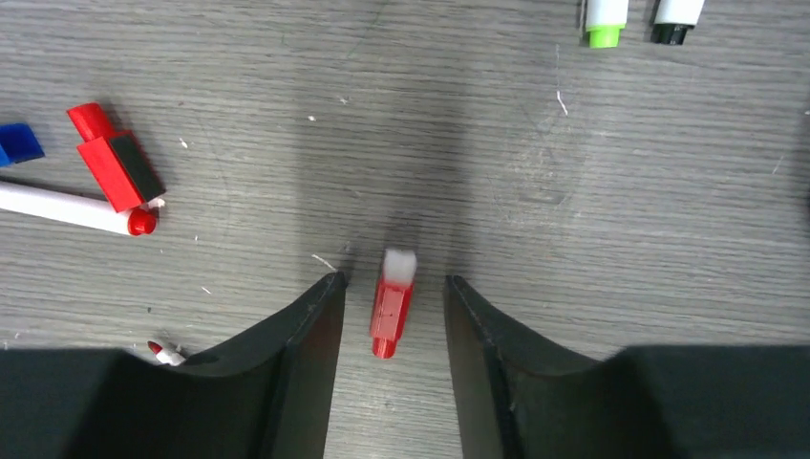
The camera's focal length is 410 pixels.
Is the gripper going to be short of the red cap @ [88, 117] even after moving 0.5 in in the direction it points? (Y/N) Y
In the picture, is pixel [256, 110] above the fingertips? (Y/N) Y
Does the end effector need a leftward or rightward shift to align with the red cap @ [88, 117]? left
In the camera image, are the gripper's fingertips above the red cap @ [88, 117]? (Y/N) N
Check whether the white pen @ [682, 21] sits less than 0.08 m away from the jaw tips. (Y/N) N
